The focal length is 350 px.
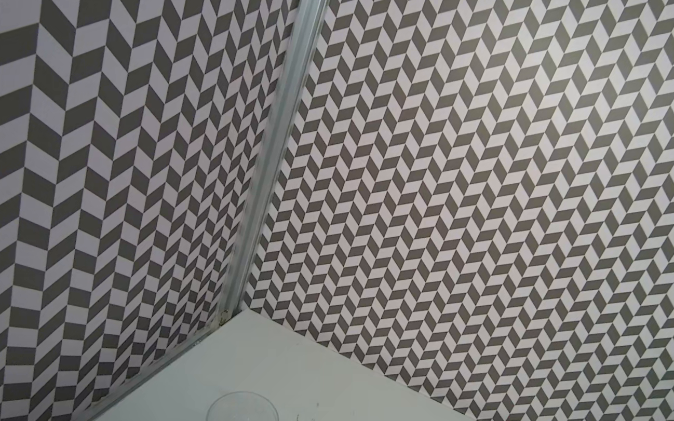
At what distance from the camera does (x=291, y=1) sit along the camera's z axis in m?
0.558

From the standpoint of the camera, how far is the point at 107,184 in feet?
1.248

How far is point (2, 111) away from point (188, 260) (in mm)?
307

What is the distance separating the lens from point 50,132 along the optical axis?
12.45 inches

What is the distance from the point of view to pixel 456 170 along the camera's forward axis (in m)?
0.570

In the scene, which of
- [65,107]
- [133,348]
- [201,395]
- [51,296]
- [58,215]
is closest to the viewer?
[65,107]

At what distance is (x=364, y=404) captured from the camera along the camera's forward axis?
55.7 centimetres

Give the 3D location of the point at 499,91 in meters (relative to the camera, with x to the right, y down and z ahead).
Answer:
(0.259, -0.174, 0.537)

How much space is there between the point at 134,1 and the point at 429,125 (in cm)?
40.1

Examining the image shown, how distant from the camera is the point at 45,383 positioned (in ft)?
1.313

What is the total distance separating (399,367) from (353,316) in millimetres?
129

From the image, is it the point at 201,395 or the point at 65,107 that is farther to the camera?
the point at 201,395

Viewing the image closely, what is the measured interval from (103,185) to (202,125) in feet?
0.454

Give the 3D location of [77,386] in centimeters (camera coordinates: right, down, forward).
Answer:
(-30.7, 20.1, 44.5)

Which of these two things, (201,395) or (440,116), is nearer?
(201,395)

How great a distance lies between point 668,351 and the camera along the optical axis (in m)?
0.512

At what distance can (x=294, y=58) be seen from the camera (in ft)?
1.921

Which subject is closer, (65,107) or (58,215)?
(65,107)

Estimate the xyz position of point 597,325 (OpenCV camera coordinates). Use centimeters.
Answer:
(45.4, 18.7, 53.9)

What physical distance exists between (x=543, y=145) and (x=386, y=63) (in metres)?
0.279

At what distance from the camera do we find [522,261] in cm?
56.0

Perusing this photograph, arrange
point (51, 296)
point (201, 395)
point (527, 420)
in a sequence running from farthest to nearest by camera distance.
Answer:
point (527, 420)
point (201, 395)
point (51, 296)

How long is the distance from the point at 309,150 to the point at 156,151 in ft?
0.871
